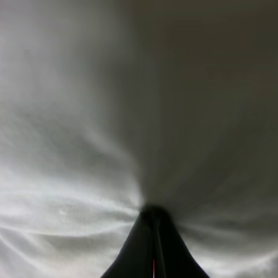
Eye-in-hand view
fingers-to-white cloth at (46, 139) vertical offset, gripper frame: 1 inch up
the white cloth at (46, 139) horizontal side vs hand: left
